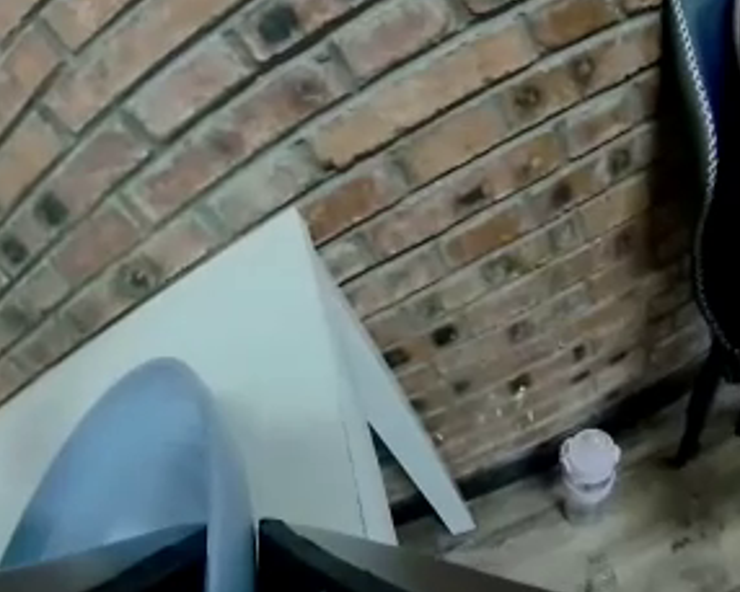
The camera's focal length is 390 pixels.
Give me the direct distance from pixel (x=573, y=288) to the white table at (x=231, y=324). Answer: about 44.2 cm
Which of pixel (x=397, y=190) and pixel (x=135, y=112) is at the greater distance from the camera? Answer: pixel (x=397, y=190)
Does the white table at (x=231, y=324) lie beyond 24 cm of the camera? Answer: yes
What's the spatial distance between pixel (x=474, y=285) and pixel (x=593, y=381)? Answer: about 33.8 cm
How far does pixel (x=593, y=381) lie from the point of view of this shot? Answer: about 65.5 cm
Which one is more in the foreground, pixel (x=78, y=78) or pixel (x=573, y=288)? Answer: pixel (x=78, y=78)
